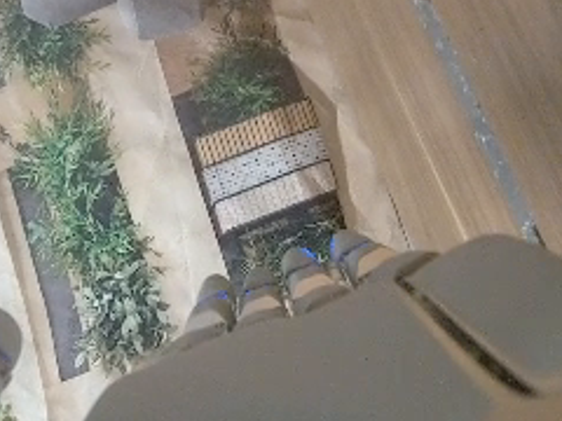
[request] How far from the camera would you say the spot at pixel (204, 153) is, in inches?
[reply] Approximately 19.4 in
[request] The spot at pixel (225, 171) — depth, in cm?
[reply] Approximately 49.2 cm
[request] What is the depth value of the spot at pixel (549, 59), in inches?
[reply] Approximately 6.7 in
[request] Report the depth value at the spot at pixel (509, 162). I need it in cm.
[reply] Approximately 22.9 cm
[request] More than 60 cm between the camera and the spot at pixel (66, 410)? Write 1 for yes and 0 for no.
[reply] 0
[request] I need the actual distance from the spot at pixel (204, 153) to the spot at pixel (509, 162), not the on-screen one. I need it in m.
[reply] Approximately 0.315 m
